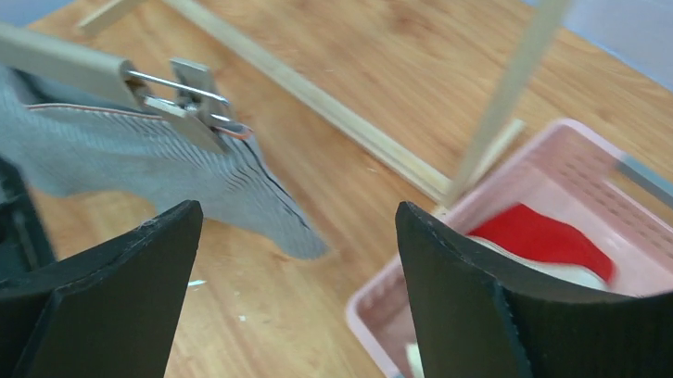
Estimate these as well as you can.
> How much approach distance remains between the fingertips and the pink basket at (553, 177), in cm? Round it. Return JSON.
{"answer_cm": 19}
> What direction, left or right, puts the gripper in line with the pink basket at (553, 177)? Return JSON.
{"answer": "right"}
